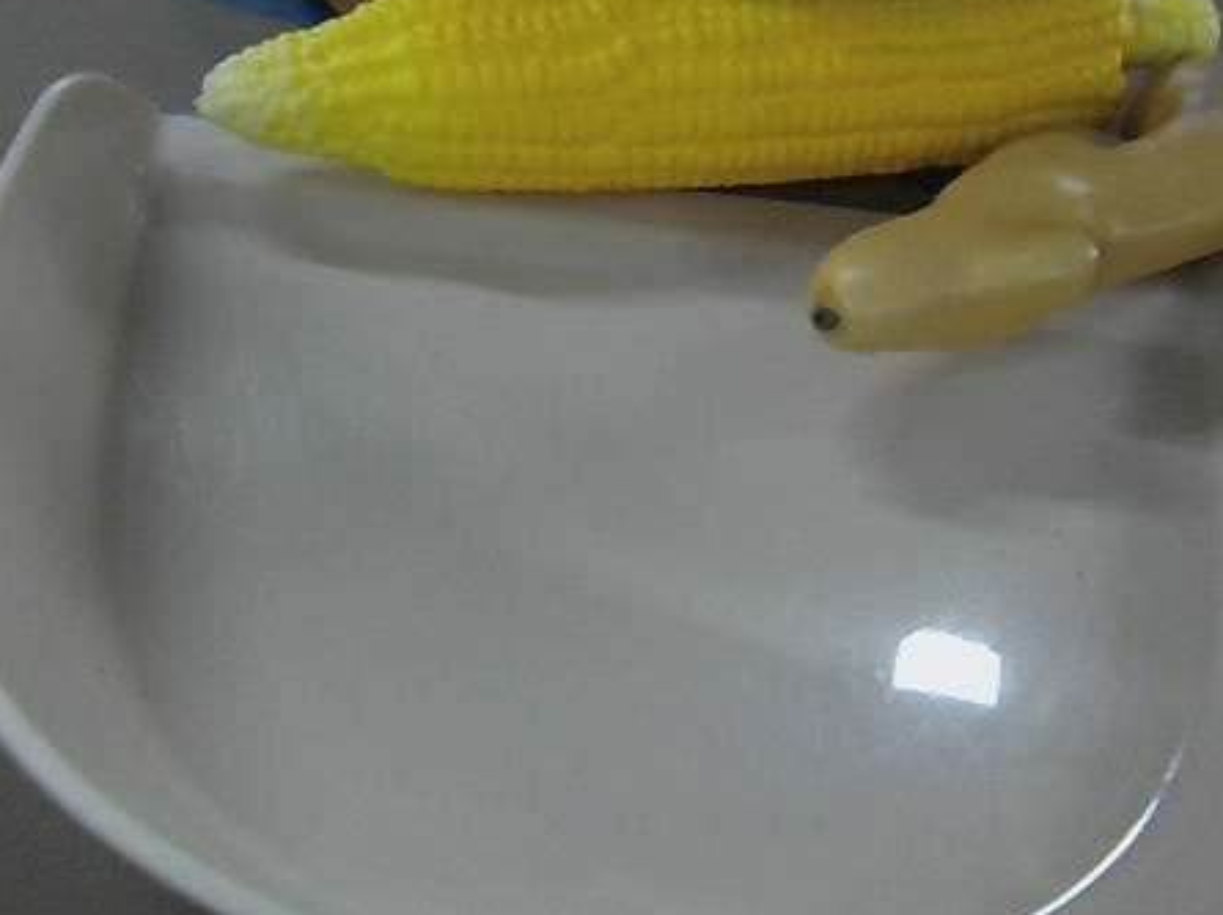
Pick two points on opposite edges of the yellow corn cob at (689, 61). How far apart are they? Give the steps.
Actual size ≈ 20.7 cm
Edge pixels: (201, 94), (1215, 26)
Size in pixels = √((1215 - 201)² + (94 - 26)²) = 1016 px
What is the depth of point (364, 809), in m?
0.19
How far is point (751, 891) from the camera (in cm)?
19.0
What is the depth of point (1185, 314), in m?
0.26
